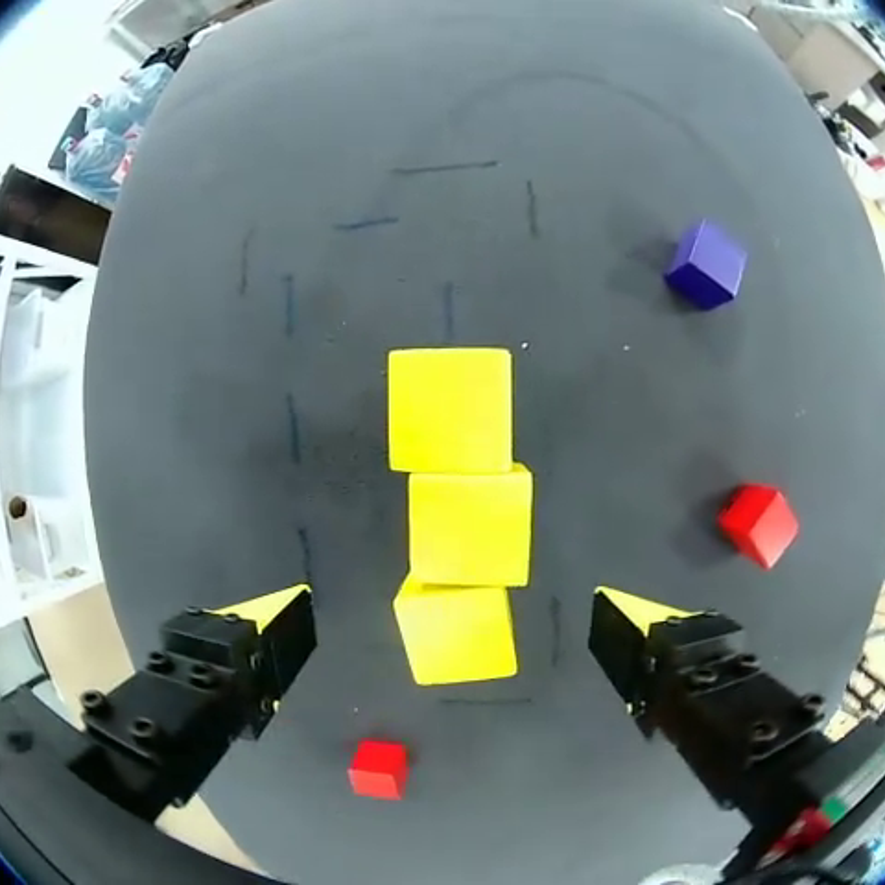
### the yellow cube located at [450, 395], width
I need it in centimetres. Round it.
approximately 3 cm

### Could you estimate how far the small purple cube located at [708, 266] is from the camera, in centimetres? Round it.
approximately 14 cm

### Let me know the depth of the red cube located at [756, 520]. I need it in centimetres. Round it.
approximately 14 cm

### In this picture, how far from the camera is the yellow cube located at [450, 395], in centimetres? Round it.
approximately 9 cm

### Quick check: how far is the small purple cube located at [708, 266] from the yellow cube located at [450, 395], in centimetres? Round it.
approximately 15 cm

